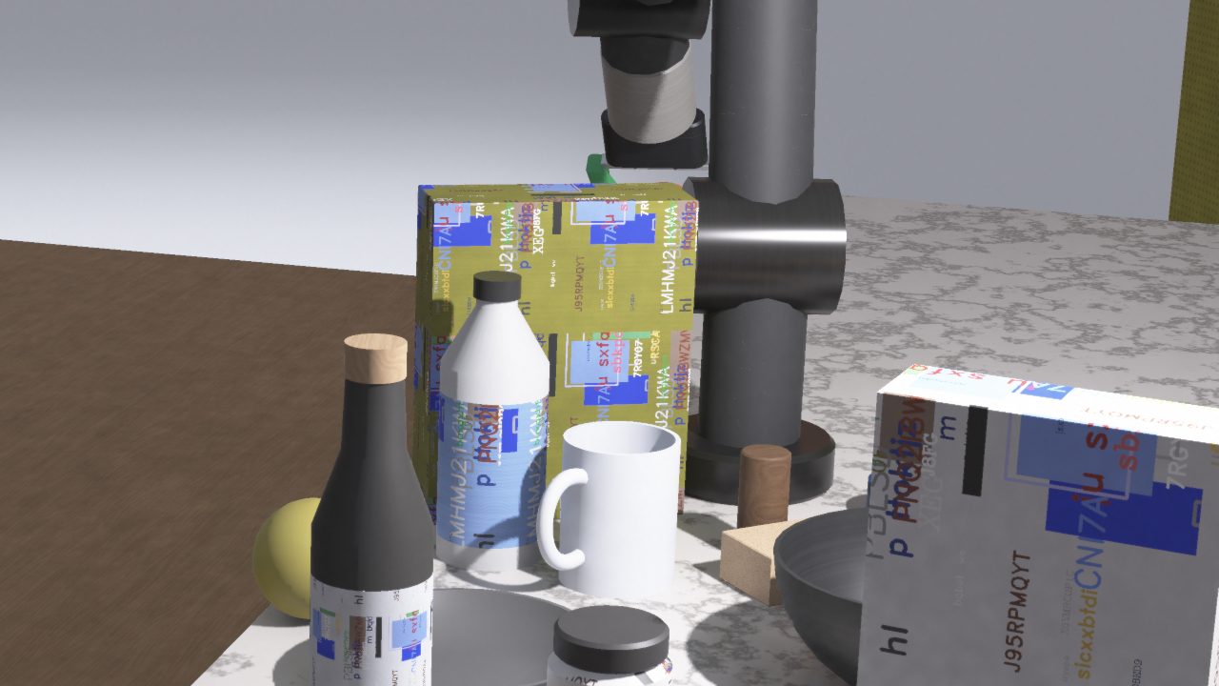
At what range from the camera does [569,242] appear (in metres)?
1.614

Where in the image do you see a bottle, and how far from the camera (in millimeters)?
(491, 433), 1538 millimeters

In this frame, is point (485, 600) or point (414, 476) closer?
point (414, 476)

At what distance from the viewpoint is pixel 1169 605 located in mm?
1118

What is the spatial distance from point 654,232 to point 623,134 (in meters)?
0.419

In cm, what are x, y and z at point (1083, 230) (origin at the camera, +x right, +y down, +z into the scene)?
(50.7, -12.1, 266.0)

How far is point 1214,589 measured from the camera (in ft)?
3.633

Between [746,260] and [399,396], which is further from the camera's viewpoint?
[746,260]

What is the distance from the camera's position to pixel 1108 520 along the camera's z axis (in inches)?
44.11

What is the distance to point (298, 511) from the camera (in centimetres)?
144.7

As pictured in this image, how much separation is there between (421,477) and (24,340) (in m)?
3.890

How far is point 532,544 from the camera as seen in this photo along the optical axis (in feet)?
5.155

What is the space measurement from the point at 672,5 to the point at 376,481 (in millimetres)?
806

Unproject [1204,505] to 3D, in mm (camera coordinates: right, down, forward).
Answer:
(263, 72, 1101)

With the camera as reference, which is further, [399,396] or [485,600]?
[485,600]

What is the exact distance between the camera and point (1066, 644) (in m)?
1.141

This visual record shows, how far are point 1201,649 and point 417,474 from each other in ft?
2.242

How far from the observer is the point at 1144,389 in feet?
6.705
